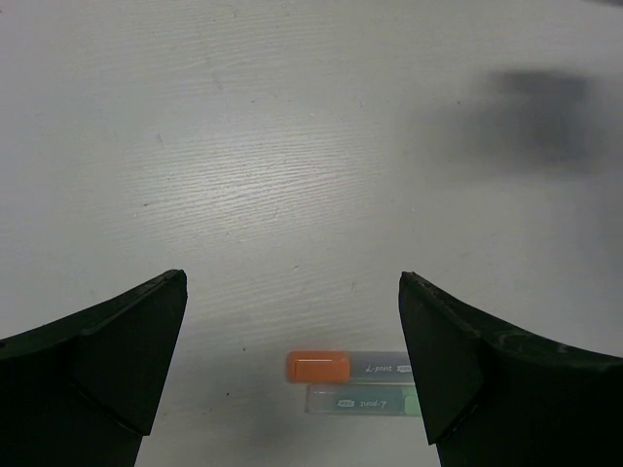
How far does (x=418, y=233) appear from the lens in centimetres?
32.2

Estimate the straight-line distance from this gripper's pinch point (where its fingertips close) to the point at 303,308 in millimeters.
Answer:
157

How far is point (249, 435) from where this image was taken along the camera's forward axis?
287 millimetres

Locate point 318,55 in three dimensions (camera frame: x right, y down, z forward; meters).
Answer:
(0.012, -0.153, 0.320)

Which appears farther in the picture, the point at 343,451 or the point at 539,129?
the point at 539,129

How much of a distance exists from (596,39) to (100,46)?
17.76 inches

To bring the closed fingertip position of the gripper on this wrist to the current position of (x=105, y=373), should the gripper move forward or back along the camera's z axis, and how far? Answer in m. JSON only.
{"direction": "back", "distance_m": 0.058}

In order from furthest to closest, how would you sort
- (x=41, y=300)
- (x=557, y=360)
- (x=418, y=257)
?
1. (x=418, y=257)
2. (x=41, y=300)
3. (x=557, y=360)

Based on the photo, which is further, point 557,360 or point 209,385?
point 209,385

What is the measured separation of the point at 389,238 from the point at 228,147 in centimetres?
15.1

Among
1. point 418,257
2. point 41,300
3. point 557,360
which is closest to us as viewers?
point 557,360

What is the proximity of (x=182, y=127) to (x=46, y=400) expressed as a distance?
258 mm

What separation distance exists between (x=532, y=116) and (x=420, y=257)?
175 millimetres

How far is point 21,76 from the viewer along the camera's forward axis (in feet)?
0.921

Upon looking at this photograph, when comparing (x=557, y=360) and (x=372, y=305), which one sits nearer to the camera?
(x=557, y=360)

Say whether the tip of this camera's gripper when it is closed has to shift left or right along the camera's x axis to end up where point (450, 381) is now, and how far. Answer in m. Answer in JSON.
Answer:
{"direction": "right", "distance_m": 0.042}

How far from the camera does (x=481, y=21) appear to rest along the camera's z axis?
0.349 meters

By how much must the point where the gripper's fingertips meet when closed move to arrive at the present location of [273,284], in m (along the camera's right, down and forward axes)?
(-0.019, 0.020, 0.149)

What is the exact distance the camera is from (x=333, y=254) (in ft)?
1.013

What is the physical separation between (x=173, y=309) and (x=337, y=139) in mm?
222

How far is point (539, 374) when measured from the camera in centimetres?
5.9

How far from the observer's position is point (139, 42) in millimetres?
297

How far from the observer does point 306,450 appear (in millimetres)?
293

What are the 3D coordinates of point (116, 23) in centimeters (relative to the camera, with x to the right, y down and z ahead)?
(-14.7, -16.7, 29.5)

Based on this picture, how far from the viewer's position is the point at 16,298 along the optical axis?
0.879 ft

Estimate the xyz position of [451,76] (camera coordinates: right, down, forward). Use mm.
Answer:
(132, -144, 340)

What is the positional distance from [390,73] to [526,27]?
0.148 metres
